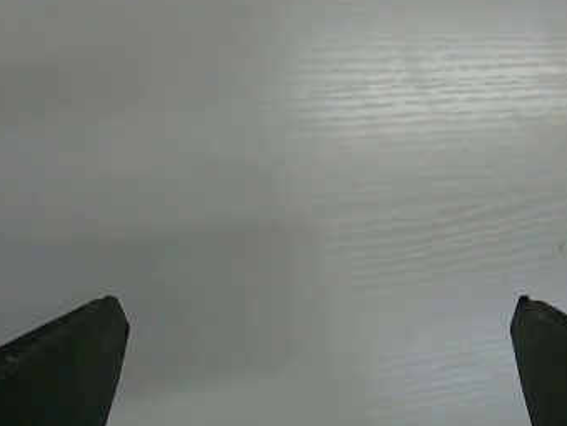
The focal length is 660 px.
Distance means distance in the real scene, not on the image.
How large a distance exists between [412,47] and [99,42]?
0.13 m

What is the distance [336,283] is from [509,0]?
14.9 centimetres

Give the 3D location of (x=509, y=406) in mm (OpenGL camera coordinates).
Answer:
(113, -97, -316)

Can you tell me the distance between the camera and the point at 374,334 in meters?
0.30

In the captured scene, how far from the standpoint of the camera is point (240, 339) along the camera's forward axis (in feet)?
0.97

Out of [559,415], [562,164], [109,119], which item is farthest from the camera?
[562,164]

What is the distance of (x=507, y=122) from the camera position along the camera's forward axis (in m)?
0.29

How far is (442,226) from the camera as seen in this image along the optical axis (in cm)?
29.8

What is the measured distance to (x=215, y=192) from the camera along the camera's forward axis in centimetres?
28.5

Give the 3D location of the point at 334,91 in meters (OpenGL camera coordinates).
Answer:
(0.022, 0.053, -0.284)

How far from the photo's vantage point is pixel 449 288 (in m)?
0.30

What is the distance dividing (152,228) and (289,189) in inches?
2.39

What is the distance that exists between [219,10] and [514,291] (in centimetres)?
18.6

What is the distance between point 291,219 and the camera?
291mm

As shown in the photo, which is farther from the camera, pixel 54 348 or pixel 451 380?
pixel 451 380

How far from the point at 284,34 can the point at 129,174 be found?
0.09m

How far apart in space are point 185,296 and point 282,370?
0.06m

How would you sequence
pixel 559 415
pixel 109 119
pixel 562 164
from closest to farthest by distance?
pixel 559 415, pixel 109 119, pixel 562 164

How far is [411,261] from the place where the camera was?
299 millimetres

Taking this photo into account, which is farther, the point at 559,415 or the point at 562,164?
the point at 562,164

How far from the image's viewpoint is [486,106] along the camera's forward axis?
292mm

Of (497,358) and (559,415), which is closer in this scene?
(559,415)

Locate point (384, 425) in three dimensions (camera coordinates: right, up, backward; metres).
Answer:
(0.049, -0.103, -0.310)
